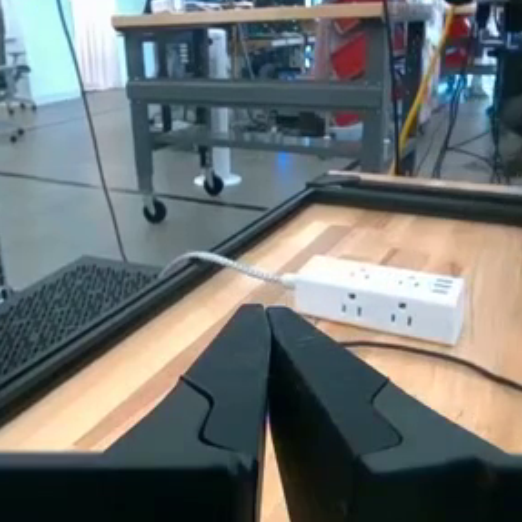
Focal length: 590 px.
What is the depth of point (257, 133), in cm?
297.2
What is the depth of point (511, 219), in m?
0.690
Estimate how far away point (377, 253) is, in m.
0.627
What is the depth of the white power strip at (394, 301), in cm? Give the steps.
Real span ~ 13.2 cm
Edges: (294, 284), (462, 313)
Span in pixels = sqrt((462 - 294)**2 + (313 - 284)**2) = 170 px
Depth = focal length * real span / span in pixels = 590 * 13.2 / 170 = 45.8 cm
